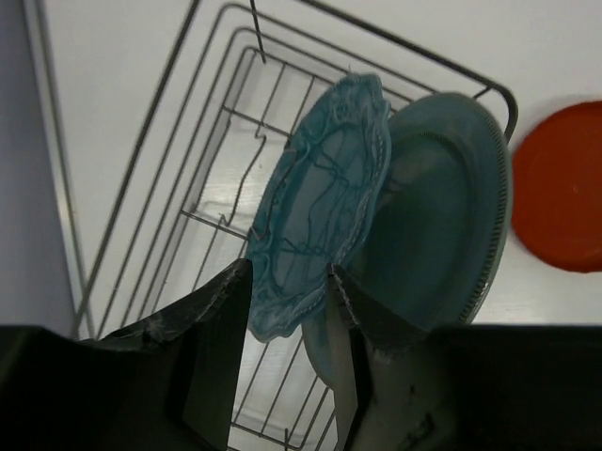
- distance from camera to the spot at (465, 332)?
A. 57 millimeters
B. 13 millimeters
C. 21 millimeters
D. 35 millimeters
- D
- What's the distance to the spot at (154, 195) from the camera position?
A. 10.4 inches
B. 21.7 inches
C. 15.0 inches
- C
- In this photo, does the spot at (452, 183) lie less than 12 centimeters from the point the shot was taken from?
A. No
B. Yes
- A
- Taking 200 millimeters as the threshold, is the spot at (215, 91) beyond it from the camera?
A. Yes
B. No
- A
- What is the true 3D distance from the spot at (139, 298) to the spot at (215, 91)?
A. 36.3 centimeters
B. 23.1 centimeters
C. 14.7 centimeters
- B
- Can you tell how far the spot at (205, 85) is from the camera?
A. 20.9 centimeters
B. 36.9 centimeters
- B
